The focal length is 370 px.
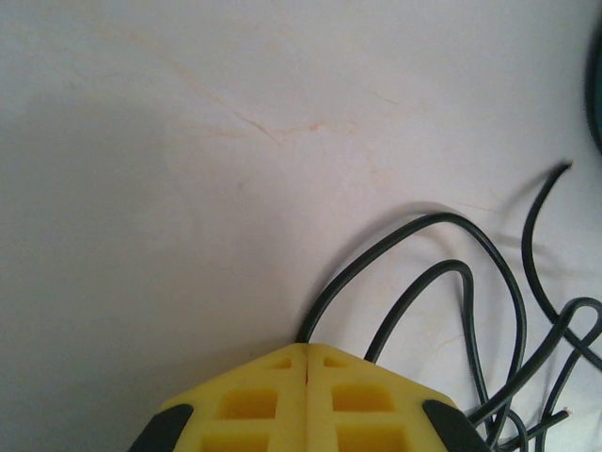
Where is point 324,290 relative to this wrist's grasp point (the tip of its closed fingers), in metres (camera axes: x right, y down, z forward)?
(0.004, -0.018, 0.002)

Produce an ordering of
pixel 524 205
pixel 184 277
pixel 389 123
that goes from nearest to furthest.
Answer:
1. pixel 184 277
2. pixel 389 123
3. pixel 524 205

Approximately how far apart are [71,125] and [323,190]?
0.054 metres

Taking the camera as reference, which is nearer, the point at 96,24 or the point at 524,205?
the point at 96,24

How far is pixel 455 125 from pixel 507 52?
33 mm

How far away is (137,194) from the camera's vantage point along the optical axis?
0.233 ft

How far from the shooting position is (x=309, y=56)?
0.277 feet

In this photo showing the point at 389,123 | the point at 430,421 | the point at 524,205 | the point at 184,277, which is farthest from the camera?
the point at 524,205

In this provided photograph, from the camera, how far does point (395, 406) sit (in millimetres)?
63

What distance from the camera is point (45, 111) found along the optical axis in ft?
0.203

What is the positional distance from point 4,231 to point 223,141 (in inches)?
1.64

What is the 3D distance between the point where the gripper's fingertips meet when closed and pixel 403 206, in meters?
0.051

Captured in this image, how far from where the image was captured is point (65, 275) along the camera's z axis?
6.7 cm

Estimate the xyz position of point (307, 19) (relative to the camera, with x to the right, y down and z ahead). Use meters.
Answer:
(0.001, -0.046, 0.083)

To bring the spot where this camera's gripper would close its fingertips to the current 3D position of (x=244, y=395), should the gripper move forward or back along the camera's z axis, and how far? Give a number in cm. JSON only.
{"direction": "back", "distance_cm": 2.2}

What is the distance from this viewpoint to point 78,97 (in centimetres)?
6.4

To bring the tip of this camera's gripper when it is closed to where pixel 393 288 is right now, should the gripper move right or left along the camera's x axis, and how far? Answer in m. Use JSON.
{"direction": "right", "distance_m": 0.026}

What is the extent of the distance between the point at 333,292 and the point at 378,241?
0.020 m

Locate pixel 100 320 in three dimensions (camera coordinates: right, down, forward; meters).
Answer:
(-0.039, 0.018, 0.071)

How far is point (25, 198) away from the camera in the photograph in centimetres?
6.2

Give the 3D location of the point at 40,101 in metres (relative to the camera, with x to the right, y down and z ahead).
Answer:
(-0.044, -0.021, 0.061)

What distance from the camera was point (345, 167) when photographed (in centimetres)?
9.4

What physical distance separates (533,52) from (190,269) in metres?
0.133

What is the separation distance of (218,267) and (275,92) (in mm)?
41

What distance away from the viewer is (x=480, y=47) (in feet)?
0.367

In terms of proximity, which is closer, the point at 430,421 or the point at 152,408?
the point at 430,421

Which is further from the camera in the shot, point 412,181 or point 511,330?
point 511,330
